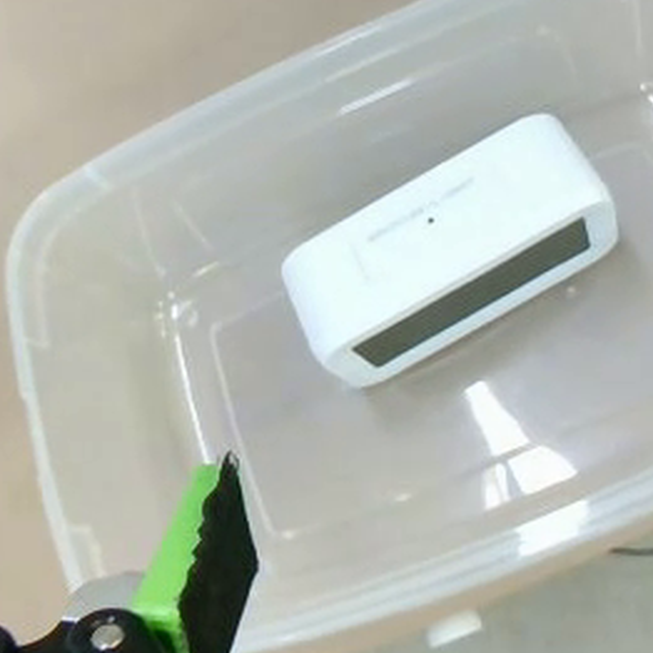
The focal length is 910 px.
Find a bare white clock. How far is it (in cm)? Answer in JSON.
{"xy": [444, 247], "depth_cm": 35.2}
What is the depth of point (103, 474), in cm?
35.8
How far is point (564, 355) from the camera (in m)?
0.401
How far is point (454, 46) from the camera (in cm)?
37.5
